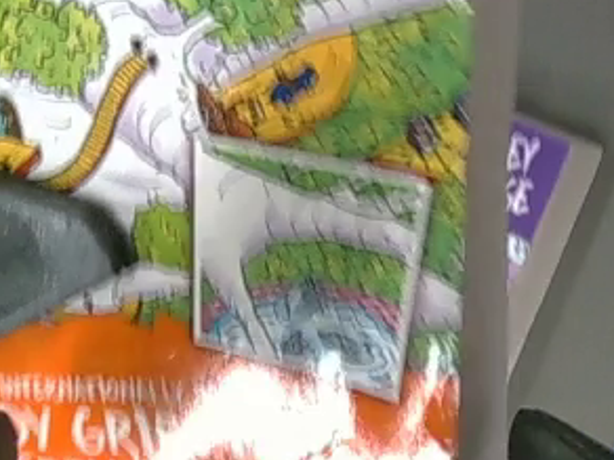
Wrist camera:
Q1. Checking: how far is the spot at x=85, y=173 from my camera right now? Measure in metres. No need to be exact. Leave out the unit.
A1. 0.15

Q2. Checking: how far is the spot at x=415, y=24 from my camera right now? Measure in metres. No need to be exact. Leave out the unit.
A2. 0.12

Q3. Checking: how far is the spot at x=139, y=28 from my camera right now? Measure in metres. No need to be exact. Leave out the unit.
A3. 0.13

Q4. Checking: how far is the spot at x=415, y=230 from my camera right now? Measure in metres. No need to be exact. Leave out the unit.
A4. 0.13

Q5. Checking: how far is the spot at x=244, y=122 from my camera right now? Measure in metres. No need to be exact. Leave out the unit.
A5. 0.13

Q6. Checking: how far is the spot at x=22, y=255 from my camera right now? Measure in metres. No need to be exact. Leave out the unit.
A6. 0.15

